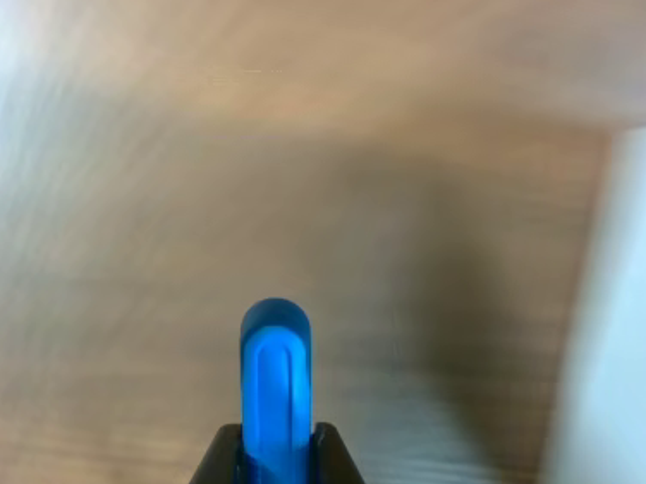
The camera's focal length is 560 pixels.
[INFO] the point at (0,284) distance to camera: 173 mm
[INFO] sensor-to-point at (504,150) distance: 219 mm
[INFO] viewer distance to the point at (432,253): 216 mm
